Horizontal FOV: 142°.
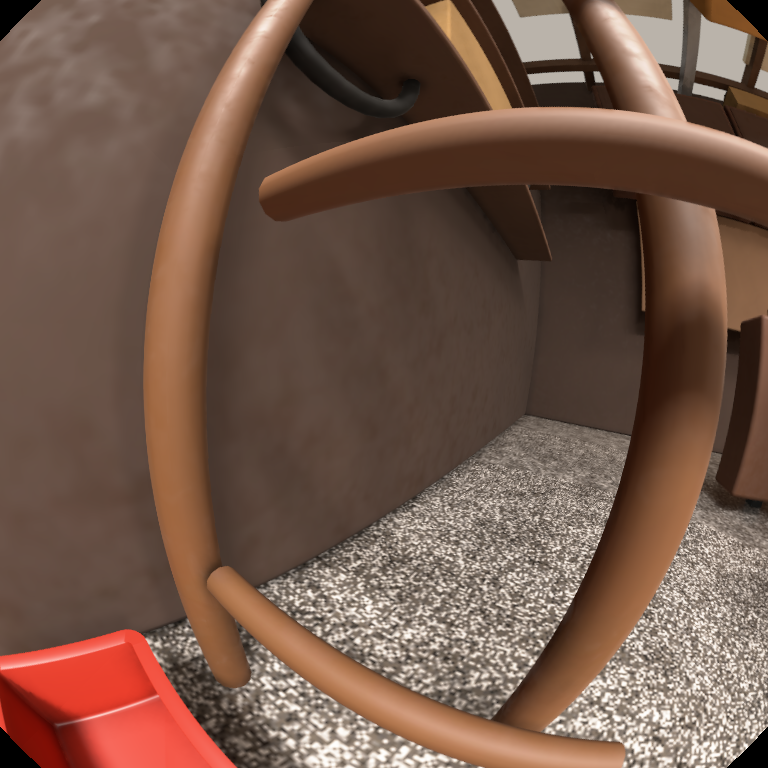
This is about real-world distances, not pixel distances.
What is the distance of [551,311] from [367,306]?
2256 mm

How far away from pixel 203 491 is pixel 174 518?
3.6 cm

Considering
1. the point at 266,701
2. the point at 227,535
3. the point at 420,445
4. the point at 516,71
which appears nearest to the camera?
the point at 266,701

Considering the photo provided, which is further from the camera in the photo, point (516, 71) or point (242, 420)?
point (516, 71)

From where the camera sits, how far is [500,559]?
601mm

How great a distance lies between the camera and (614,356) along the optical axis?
197.5 centimetres

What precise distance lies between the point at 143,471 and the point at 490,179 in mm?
415

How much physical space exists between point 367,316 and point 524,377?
1.87m

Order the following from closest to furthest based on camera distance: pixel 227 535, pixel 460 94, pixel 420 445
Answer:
1. pixel 227 535
2. pixel 460 94
3. pixel 420 445

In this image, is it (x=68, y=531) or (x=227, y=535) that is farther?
(x=227, y=535)

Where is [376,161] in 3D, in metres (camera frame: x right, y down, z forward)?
(-0.003, -0.100, 0.115)

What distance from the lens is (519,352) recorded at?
5.953 feet

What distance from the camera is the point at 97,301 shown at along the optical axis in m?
0.21

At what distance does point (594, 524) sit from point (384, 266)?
0.93 m

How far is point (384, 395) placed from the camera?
0.66 meters

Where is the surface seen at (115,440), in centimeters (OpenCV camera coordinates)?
(-29.6, 6.2, 24.8)

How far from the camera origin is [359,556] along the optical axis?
594 millimetres

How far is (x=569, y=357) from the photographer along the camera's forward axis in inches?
86.62

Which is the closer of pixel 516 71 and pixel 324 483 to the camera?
pixel 324 483

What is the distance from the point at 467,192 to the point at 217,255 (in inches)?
37.11

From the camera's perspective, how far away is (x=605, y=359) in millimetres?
2022

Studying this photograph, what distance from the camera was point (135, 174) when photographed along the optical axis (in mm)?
203

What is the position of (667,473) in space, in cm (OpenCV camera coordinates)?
(14.5, 4.6, 10.7)
